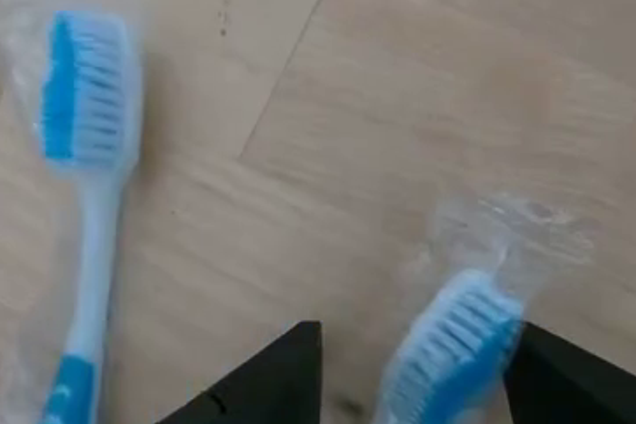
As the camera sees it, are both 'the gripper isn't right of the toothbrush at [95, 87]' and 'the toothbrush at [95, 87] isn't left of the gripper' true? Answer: No
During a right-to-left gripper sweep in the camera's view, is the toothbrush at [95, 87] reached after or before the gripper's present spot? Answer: After
